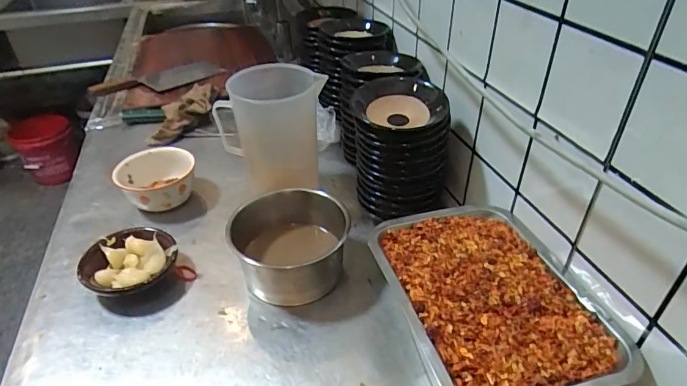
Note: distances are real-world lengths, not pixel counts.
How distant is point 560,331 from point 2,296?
1919 millimetres

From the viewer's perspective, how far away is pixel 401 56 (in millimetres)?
737

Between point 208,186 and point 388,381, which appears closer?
point 388,381

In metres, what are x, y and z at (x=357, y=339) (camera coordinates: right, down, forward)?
(0.017, 0.174, 0.525)

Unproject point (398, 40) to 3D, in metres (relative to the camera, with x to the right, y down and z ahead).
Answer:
(0.097, -0.268, 0.776)

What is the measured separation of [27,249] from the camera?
5.628ft

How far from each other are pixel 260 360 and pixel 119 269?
9.28 inches

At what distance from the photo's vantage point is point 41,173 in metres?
1.951

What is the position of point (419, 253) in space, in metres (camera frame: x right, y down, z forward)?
(0.085, 0.068, 0.497)

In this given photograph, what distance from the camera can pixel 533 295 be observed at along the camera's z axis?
1.451 ft

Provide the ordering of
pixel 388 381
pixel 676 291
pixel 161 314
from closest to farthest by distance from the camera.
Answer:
pixel 676 291 → pixel 388 381 → pixel 161 314

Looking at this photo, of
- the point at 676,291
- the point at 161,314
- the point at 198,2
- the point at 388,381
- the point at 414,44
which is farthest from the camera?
the point at 198,2

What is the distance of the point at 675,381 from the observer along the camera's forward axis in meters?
0.390

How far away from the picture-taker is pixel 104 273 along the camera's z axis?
57.7 cm

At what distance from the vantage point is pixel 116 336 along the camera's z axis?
53.0cm

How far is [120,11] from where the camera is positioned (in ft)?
5.648

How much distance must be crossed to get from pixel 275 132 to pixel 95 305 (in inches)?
13.49

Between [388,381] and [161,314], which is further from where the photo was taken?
[161,314]

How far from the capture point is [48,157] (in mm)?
1926

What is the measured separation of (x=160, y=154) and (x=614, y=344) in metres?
0.692

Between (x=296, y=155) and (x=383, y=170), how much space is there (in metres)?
0.207

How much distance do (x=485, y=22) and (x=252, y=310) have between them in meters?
0.467
